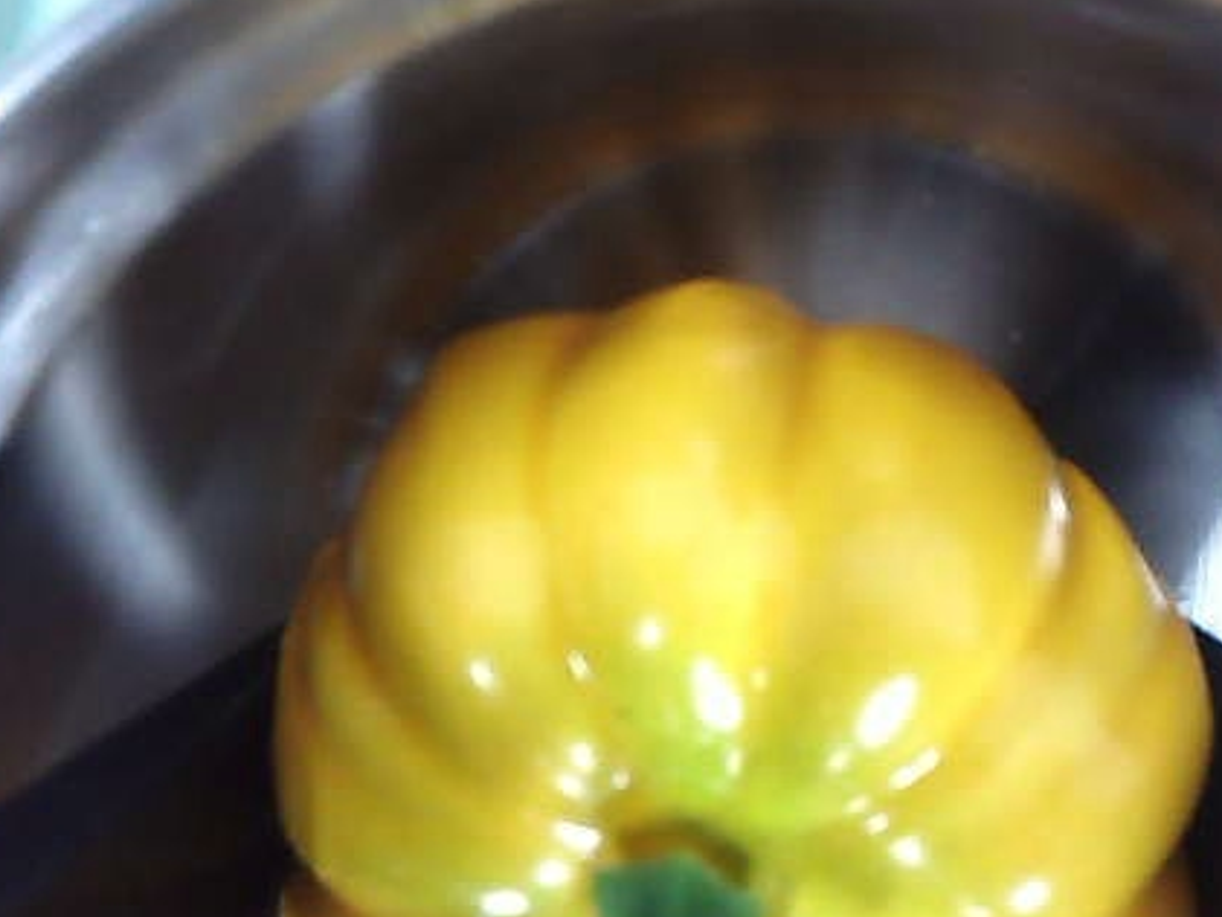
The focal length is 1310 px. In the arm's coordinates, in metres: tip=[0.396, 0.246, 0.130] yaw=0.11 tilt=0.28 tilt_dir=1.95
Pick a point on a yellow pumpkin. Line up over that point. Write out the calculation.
Yellow pumpkin: at (732, 581)
Where the gripper would land: (735, 659)
Error right in the image ≈ 0.002 m
Error up in the image ≈ 0.020 m
Image right, in the arm's axes = (cos(yaw), sin(yaw)) = (cos(0.11), sin(0.11)) = (0.994, 0.110)
Image up, in the arm's axes = (-sin(yaw), cos(yaw)) = (-0.110, 0.994)
Move = error right × image right + error up × image up = 0.002 × (0.994, 0.110) + 0.020 × (-0.110, 0.994) = (0.000, 0.020) m
New position = tip + move = (0.396, 0.246) + (0.000, 0.020) = (0.396, 0.266) m
Distance to move = √(0.000² + 0.020²) = 0.02000 m
Lined up to begin with (within 0.02 m)? 0.02000 ≥ 0.02, so no
